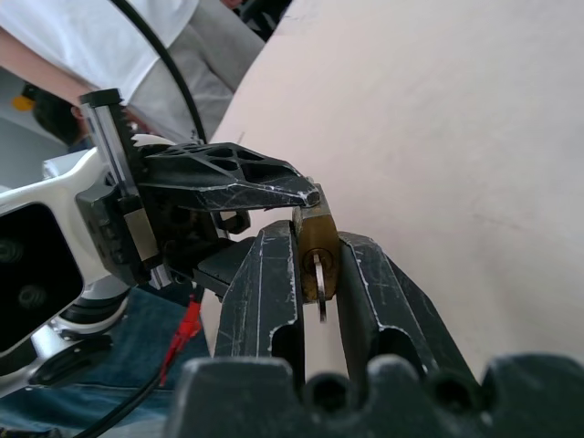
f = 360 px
How far back from the lens is the surface at <67, 376>? -> 29.6 centimeters
distance from camera to the thin silvery key at <320, 290>? -> 8.6 centimeters
Estimate the distance between the camera and the surface at <20, 208>. -> 12.2 centimeters
What distance is there between the thin silvery key at <320, 290> and the surface at <464, 298>? -> 10.9 centimeters
What depth would a depth sensor at the camera report for the surface at <381, 155>? -> 24.8 centimeters
Checking: how far is the surface at <149, 250> from my camera right now? -> 13.9 centimeters
What's the distance from my viewpoint to the surface at <428, 21>? -> 26.8 centimeters
What is the distance between the camera and the surface at <437, 350>? -> 6.1 centimeters
